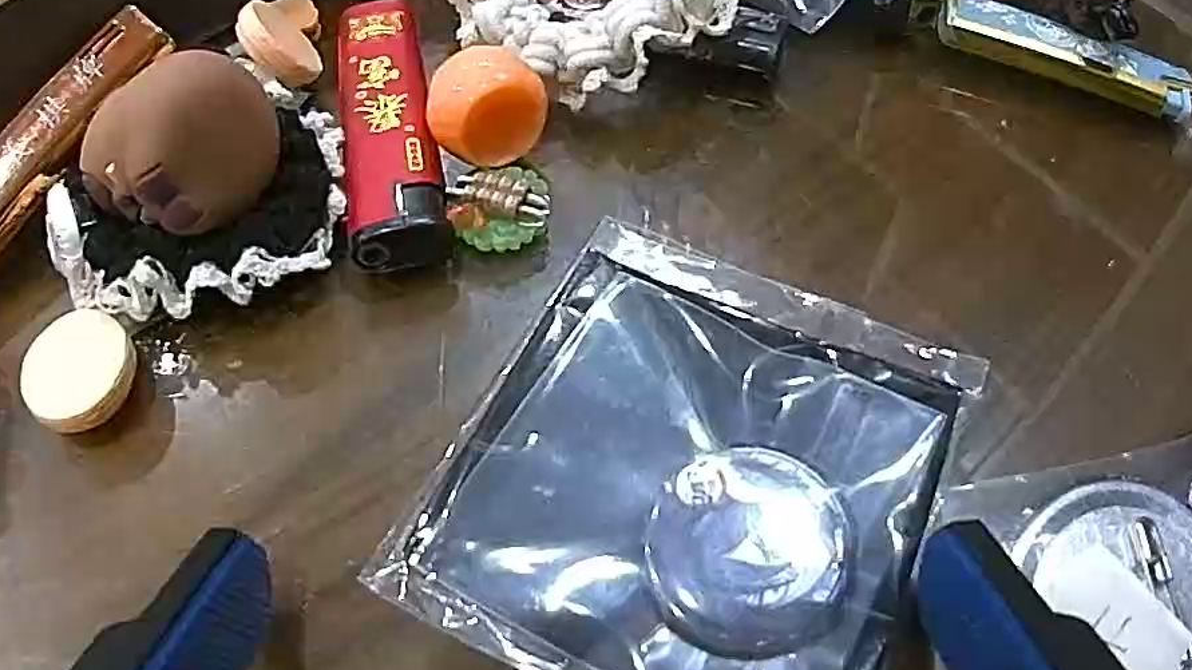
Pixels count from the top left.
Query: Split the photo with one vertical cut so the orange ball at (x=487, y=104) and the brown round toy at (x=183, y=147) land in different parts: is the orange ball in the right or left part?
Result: Right.
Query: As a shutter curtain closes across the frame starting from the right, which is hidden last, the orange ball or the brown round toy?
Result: The brown round toy.
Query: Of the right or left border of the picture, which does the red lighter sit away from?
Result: Right.
